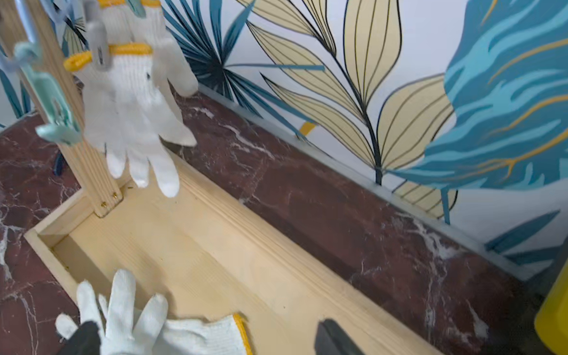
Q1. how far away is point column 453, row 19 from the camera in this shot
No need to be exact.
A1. Approx. 42 cm.

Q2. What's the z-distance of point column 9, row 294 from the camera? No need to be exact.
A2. Approx. 40 cm.

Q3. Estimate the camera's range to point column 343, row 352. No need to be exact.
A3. Approx. 9 cm.

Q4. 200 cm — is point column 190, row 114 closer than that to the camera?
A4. Yes.

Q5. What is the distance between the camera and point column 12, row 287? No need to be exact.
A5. Approx. 40 cm.

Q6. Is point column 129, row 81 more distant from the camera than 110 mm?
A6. Yes.

